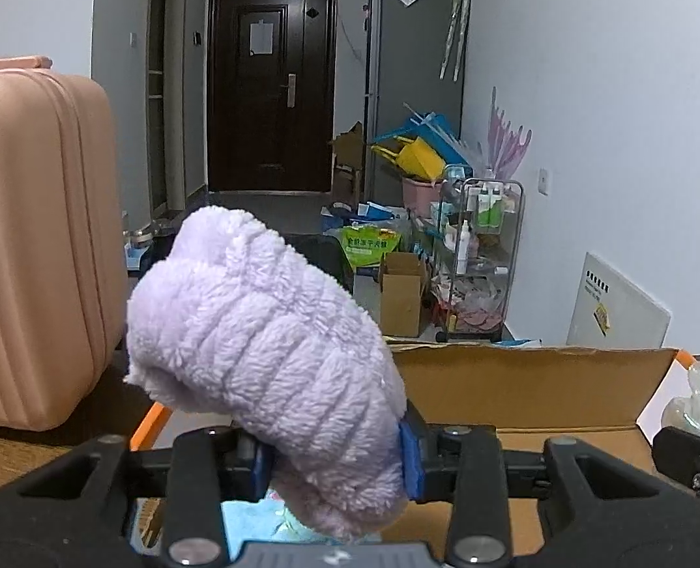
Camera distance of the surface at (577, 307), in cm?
130.8 cm
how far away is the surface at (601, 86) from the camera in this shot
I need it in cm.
115.8 cm
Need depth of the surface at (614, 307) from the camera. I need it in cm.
111.5 cm
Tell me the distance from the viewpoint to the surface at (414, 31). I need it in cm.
246.7 cm
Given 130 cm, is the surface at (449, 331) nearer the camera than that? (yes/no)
no
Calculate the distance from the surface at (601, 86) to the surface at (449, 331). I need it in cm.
113.2 cm
